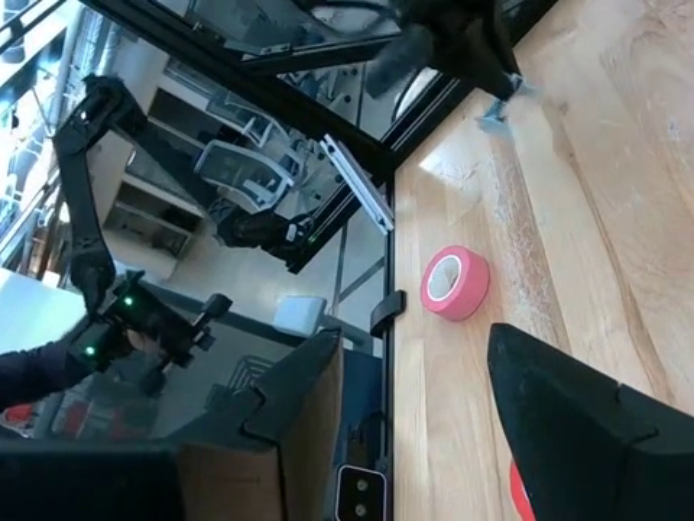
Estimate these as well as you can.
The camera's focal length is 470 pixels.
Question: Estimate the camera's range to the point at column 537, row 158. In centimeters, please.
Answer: 39.8

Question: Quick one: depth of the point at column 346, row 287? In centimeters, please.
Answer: 276.3

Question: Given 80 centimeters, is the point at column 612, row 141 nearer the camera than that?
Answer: Yes.

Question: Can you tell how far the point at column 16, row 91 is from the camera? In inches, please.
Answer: 146.6

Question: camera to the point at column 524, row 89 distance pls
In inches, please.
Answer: 18.1

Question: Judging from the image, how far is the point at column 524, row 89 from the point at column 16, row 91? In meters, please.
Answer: 4.402

